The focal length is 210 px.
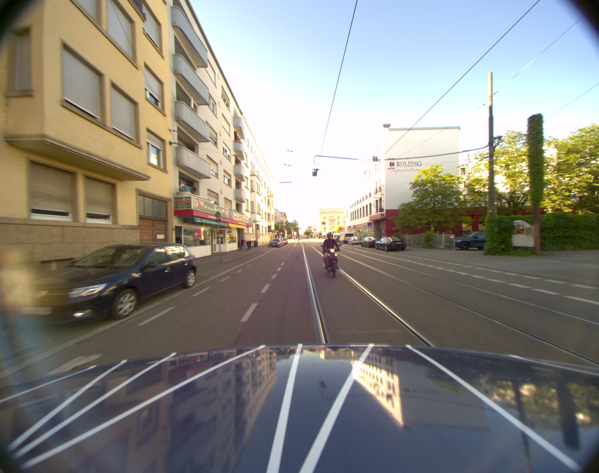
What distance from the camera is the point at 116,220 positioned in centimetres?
846

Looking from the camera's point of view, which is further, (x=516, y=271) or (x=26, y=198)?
(x=516, y=271)

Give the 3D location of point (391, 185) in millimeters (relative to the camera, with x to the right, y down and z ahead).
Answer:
(13461, -7896, 31054)

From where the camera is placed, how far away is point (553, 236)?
42.5 ft

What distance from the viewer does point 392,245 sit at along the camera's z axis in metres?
20.5

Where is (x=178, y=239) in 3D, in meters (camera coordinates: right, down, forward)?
(-7.45, 0.02, 12.82)

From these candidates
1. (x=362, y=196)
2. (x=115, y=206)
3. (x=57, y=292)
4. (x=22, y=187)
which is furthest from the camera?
(x=362, y=196)

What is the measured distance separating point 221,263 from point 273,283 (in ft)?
22.0

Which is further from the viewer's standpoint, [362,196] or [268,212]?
[268,212]

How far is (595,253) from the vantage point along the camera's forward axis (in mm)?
12036

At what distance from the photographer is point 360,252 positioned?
19697mm

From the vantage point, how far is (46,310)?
3477 mm

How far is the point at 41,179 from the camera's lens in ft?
20.3

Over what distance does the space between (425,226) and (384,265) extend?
62.0 feet

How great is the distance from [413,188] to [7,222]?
105 ft

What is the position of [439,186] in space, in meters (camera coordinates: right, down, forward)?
(17.28, -6.54, 26.18)

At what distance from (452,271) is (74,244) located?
1460 cm

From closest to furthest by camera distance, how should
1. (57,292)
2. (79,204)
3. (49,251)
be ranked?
(57,292)
(49,251)
(79,204)

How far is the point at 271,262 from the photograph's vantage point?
46.4ft

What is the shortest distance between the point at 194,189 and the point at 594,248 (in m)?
26.3

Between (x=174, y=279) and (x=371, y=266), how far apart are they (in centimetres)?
890

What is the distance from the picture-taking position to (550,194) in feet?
76.6

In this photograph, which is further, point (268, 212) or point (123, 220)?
point (268, 212)
